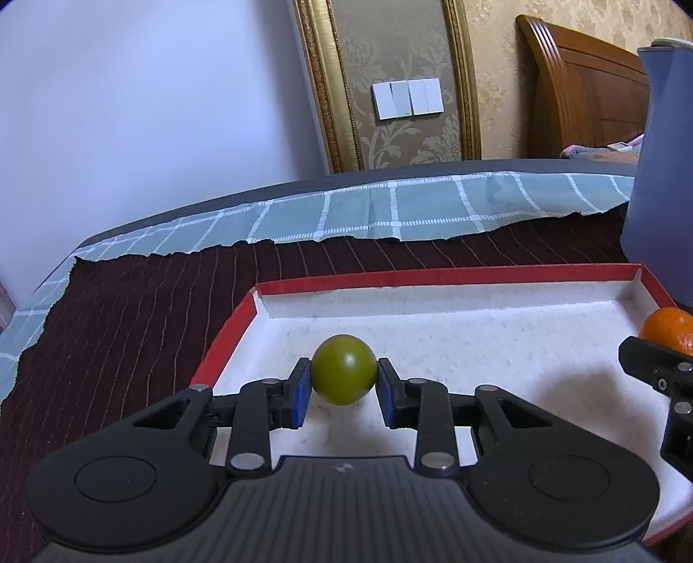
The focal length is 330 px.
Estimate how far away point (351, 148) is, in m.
0.698
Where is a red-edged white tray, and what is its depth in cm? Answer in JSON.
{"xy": [542, 333], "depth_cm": 19.2}
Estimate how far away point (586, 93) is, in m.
0.647
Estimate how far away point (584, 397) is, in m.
0.147
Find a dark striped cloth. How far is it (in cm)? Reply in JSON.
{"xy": [131, 329], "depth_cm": 28.5}
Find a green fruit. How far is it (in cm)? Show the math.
Position in the image: (342, 364)
Edge pixels: (320, 396), (365, 343)
Apparent size = sqrt((365 - 320)^2 + (396 - 343)^2) = 70 px
Real size ≈ 3.1 cm
Distance from the camera = focal length * real size / apparent size = 330 * 3.1 / 70 = 14.6 cm
